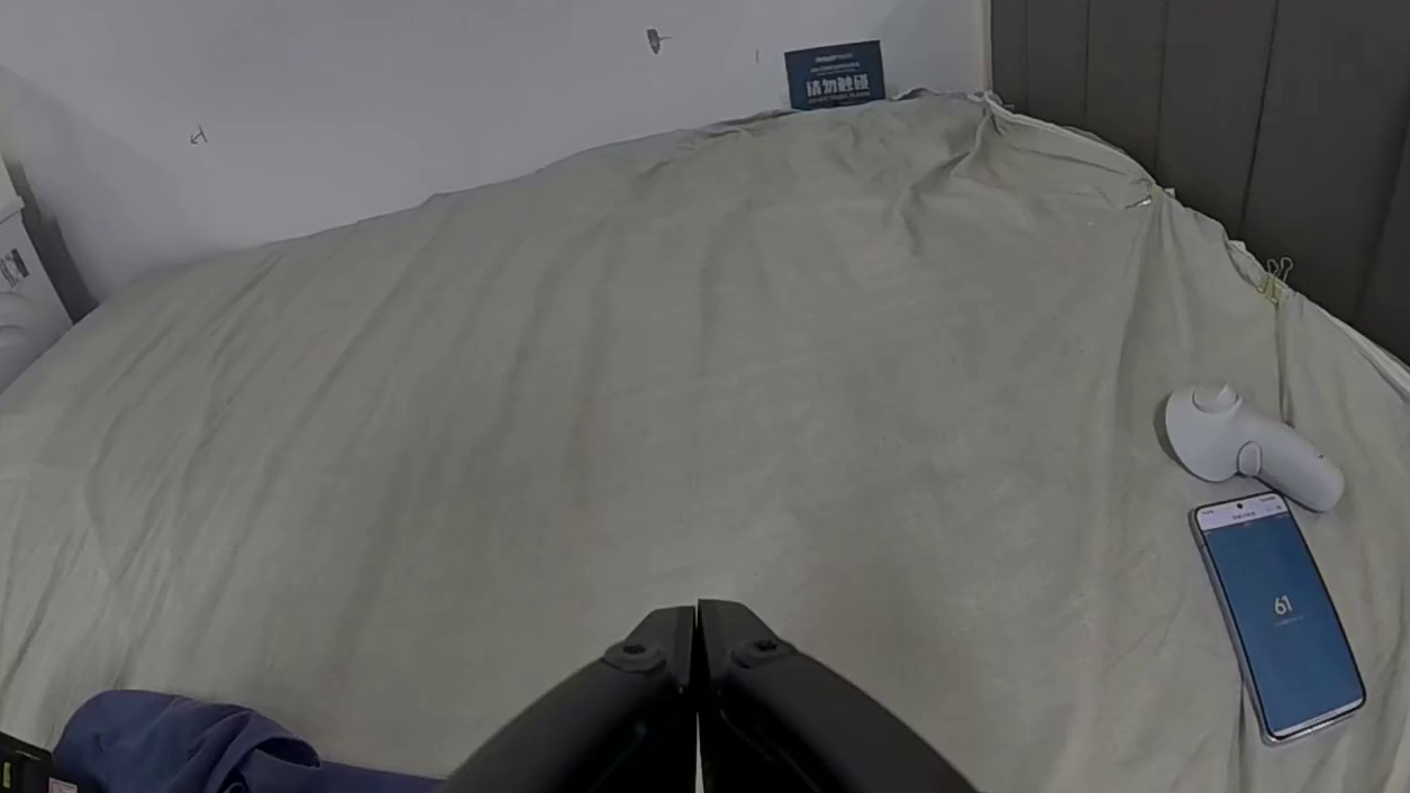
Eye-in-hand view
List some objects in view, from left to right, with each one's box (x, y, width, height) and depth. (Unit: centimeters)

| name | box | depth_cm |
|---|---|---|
| dark blue sign | [784, 40, 101, 70] | 109.0 |
| white VR controller | [1164, 384, 180, 127] | 31.4 |

